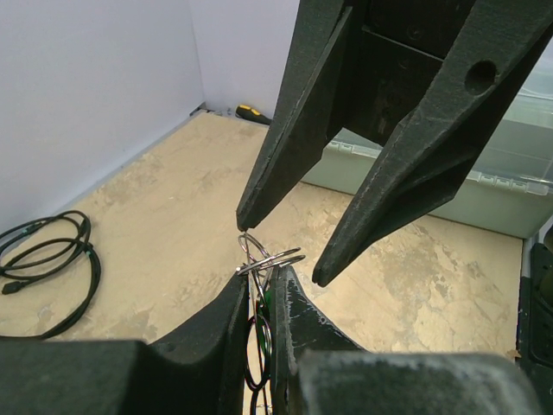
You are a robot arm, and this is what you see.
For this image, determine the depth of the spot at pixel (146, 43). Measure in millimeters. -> 751 millimeters
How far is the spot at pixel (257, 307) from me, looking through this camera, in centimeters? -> 12.3 centimeters
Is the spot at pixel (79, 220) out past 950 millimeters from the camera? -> no
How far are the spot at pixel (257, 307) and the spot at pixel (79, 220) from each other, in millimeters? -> 602 millimeters
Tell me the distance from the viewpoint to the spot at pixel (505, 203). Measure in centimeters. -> 52.2 centimeters
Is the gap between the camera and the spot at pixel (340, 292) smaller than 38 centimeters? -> no
